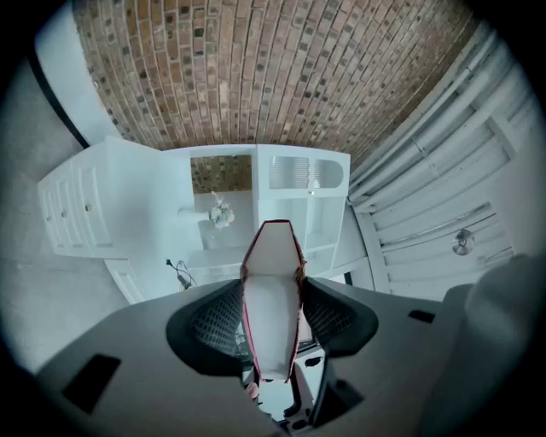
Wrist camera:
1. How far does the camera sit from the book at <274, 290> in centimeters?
8.4
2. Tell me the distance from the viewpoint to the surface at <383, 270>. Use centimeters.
145.7
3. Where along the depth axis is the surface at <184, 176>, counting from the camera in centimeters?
80.1
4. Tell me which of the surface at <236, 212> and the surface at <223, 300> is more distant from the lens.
surface at <236, 212>
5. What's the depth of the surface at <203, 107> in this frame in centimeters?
58.0
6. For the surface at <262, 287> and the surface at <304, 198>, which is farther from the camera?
surface at <304, 198>
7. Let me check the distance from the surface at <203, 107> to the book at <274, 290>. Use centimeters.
95.9
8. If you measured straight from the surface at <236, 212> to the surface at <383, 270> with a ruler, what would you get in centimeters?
219.7
